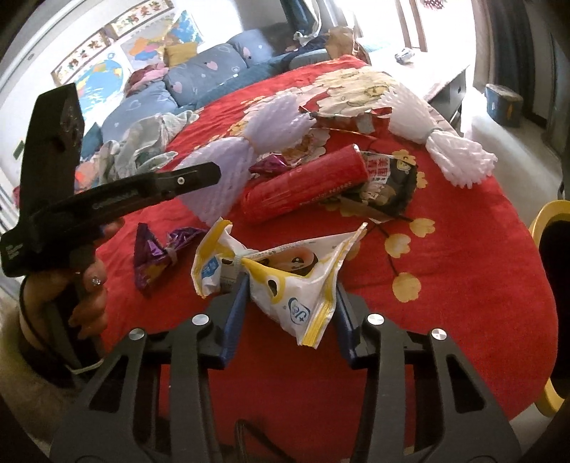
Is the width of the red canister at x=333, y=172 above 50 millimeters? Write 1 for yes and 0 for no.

0

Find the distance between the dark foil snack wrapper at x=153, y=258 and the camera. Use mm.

177 millimeters

